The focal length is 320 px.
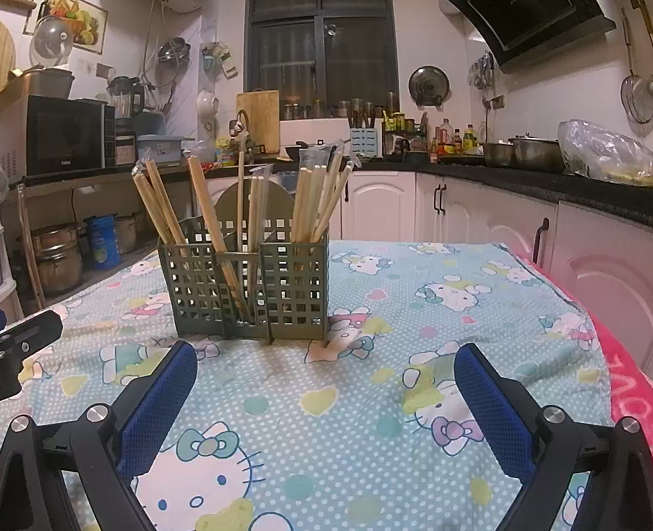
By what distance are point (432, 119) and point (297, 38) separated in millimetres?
1234

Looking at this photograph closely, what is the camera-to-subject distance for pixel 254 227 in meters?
0.279

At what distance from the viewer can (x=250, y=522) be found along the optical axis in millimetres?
132

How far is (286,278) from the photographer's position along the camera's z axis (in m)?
0.308

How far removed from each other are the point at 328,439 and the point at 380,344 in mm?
128

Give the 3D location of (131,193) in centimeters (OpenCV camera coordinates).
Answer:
(-115.4, -41.8, 161.0)

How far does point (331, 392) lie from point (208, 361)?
0.408 ft

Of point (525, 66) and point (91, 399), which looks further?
point (525, 66)

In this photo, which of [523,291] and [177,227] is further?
[523,291]

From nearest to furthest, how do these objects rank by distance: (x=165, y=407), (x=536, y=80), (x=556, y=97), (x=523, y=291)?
(x=165, y=407)
(x=523, y=291)
(x=556, y=97)
(x=536, y=80)

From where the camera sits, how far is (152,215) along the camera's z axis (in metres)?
0.282

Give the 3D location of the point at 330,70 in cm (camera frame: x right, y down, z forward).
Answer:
(3.2, -146.3, 208.7)

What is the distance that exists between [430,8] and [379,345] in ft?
8.535

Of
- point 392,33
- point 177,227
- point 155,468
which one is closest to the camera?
point 155,468

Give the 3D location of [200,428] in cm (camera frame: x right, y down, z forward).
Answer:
(-9.3, 12.2, 20.2)

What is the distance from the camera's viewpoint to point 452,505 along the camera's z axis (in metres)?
0.136

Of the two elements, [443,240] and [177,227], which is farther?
[443,240]

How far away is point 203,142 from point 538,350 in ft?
7.188

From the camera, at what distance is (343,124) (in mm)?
2104

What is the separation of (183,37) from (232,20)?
1.581 feet

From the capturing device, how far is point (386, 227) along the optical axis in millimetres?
1742

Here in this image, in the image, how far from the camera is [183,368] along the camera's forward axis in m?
0.097

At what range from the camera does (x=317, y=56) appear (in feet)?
6.777
